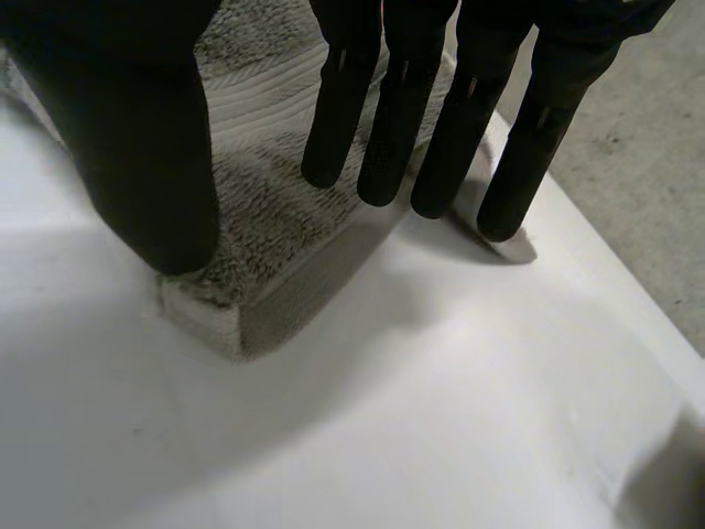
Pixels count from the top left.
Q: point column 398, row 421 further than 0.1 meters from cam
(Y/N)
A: Y
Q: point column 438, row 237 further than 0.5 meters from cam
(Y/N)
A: N
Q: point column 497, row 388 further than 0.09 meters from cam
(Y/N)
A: Y
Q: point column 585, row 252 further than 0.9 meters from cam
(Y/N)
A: N
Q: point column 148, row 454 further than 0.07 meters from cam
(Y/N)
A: Y
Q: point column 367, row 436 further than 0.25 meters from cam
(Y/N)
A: N
